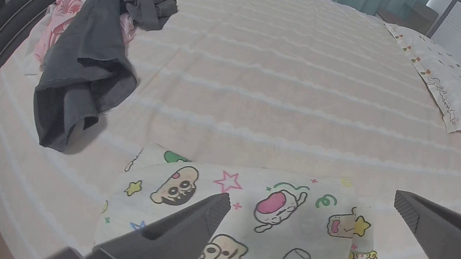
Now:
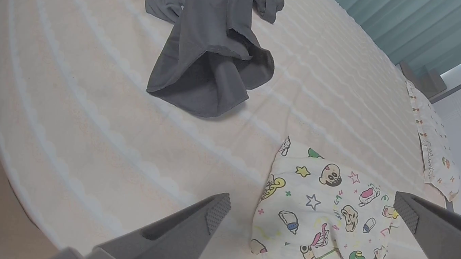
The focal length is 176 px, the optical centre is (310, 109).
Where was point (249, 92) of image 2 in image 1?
[112, 110]
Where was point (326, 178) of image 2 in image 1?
[164, 194]
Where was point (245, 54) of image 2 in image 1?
[100, 73]
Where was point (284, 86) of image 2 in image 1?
[155, 86]
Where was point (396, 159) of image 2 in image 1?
[384, 117]
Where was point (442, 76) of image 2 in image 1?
[429, 4]
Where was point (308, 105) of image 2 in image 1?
[189, 94]
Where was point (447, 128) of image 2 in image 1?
[457, 56]
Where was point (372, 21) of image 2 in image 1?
out of view
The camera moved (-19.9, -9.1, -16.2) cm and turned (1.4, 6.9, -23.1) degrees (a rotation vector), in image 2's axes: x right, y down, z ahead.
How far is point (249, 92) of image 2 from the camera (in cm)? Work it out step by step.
In image 1: (112, 110)
Lens distortion: too large to triangulate
Estimated depth: about 30.7 cm
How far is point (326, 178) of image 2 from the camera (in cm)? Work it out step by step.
In image 1: (164, 194)
Lens distortion: too large to triangulate
Estimated depth: about 27.0 cm
